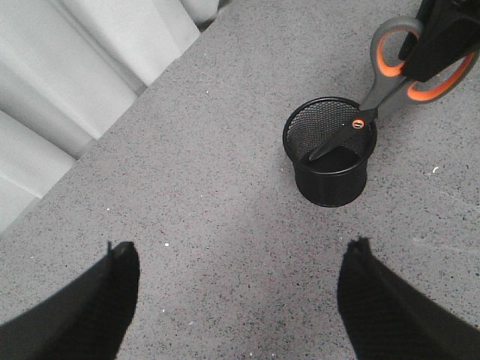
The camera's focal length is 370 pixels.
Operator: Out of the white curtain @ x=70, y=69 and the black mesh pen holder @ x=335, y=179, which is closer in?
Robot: the black mesh pen holder
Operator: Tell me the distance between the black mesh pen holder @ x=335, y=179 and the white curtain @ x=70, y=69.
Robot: 0.345 metres
